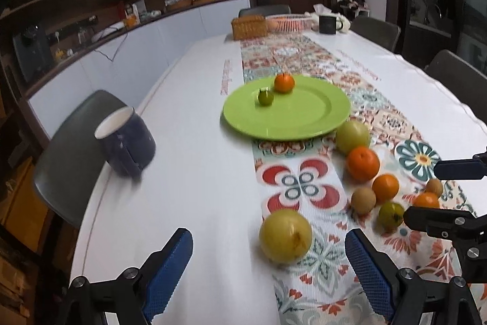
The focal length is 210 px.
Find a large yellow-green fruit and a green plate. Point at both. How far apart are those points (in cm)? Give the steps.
Large yellow-green fruit: at (285, 231), depth ≈ 16.1 cm
Green plate: at (317, 106), depth ≈ 34.8 cm
Difference across the image ≈ 18.0 cm
Depth difference = 34.8 − 16.1 = 18.7 cm
Straight-line distance = √(difference across the image² + depth difference²) = √(18.0² + 18.7²) = 26.0 cm
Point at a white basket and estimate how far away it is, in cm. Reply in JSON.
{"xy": [283, 23], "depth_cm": 80.9}
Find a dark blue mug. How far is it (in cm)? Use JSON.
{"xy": [127, 141], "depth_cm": 24.9}
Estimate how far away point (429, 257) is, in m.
0.163
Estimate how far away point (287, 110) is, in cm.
34.8
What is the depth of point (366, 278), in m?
0.081
